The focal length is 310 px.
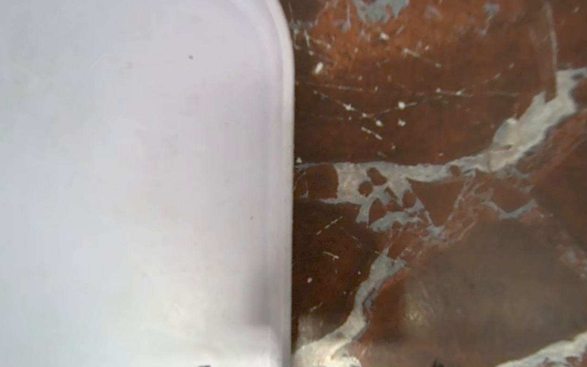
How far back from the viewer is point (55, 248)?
120 mm

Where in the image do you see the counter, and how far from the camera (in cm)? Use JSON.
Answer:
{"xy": [509, 258], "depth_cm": 10.7}

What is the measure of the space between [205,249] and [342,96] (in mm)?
69

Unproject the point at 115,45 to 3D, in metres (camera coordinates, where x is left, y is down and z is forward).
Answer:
(0.057, -0.041, 0.109)

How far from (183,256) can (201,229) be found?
0.039 ft

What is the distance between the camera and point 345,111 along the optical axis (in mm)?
106

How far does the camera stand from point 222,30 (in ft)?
0.339

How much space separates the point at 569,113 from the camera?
10.0 cm

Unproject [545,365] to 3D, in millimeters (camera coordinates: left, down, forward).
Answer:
(-96, 65, 110)

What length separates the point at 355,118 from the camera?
106 mm

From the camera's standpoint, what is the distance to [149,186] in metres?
0.114

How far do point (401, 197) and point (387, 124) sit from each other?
2.4 cm

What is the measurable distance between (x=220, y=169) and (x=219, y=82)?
0.026 meters

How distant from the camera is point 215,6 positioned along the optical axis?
10.2 cm

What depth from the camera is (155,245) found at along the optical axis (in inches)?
4.57

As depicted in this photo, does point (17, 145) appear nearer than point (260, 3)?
No
